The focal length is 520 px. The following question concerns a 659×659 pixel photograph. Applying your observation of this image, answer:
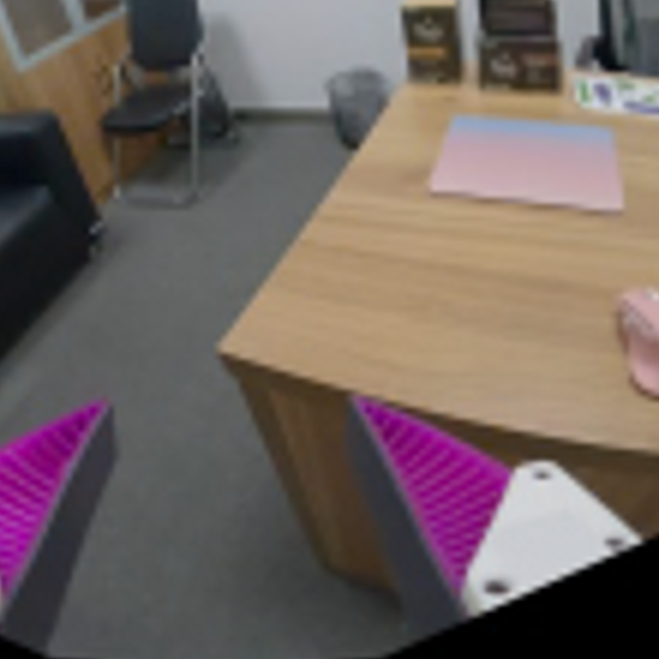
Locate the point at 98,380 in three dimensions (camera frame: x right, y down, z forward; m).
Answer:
(-0.672, 0.176, 1.463)

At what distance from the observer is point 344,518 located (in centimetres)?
76.1

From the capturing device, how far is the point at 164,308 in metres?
1.652

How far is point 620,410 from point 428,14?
0.692 meters

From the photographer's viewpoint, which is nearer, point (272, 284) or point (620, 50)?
point (272, 284)

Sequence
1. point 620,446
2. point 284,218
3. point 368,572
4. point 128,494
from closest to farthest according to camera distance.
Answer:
point 620,446 < point 368,572 < point 128,494 < point 284,218

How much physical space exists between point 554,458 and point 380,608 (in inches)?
28.59

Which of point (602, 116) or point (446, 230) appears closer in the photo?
point (446, 230)

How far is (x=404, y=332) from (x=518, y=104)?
1.649 ft

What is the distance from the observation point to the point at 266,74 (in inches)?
90.58

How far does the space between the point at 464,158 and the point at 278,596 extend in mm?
905

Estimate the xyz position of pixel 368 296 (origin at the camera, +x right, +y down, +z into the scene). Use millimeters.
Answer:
(40, -32, 538)

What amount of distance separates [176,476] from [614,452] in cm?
107.0

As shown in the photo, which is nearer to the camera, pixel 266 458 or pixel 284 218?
pixel 266 458

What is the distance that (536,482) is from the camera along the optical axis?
0.109m

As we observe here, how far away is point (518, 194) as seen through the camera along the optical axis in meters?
0.603

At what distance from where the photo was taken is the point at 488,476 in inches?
4.60

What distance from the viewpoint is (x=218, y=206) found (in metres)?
2.030

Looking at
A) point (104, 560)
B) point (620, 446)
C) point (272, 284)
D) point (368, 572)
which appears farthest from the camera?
point (104, 560)

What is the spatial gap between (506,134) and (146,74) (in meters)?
2.128

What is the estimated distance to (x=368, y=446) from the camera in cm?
14.4

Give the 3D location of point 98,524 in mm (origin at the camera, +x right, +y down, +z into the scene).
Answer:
(-522, 508, 1138)

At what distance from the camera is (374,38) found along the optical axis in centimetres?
198.0
